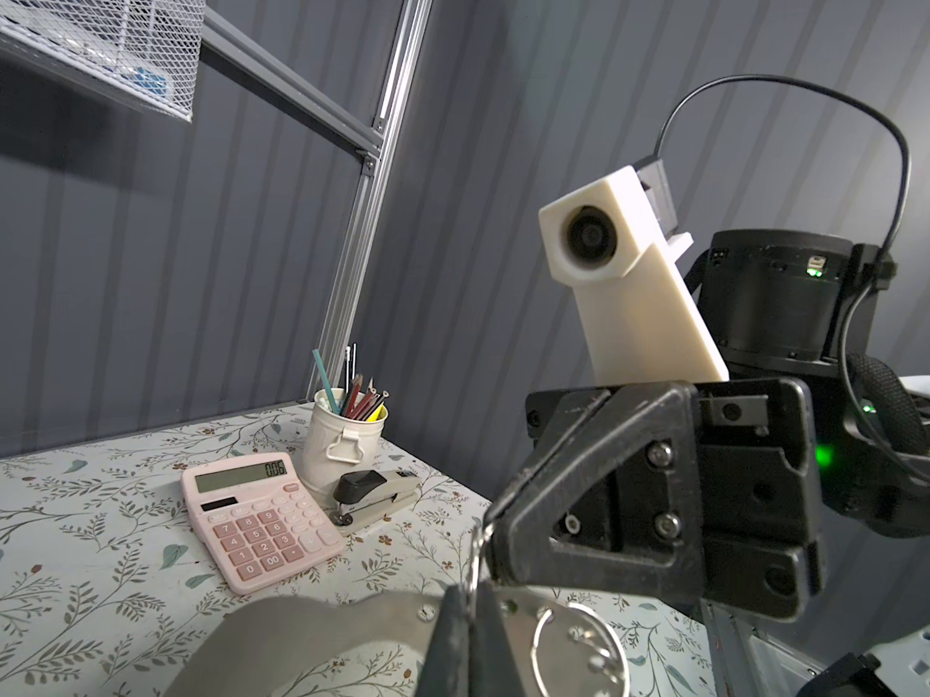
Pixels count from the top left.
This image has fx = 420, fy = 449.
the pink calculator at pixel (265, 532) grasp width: 0.113 meters.
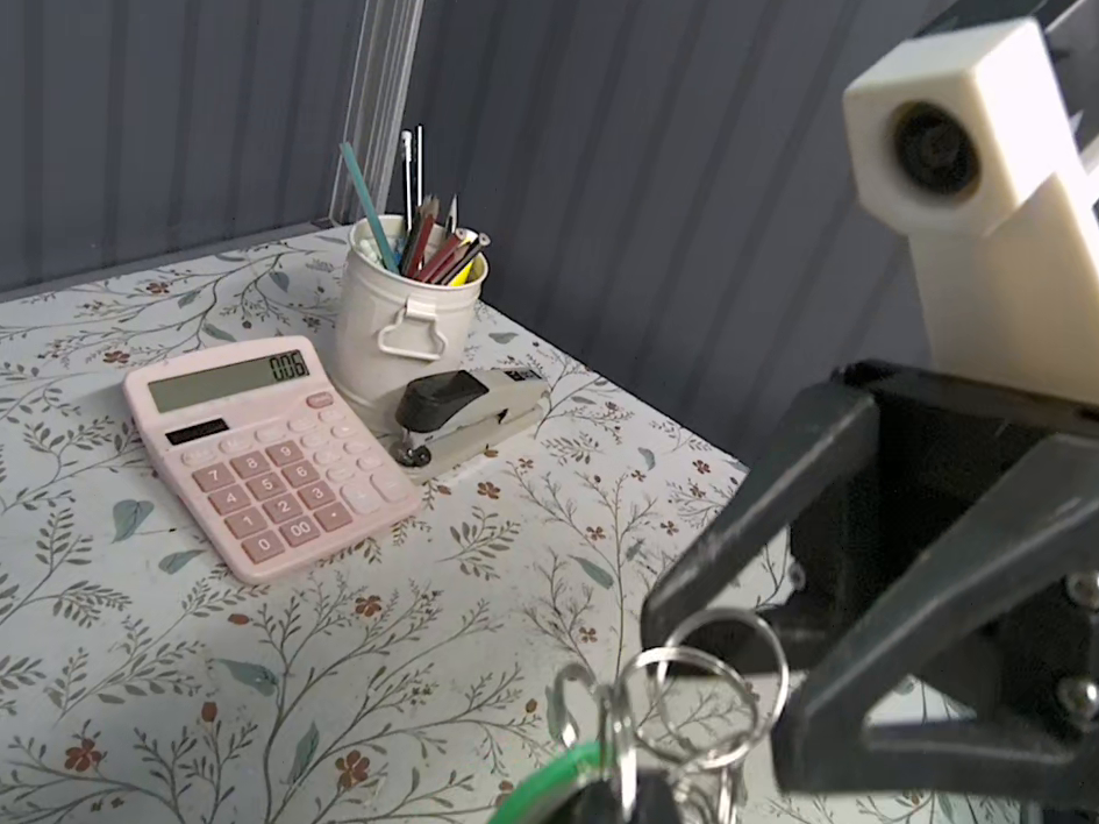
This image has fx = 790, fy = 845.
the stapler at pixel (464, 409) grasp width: 0.059 meters.
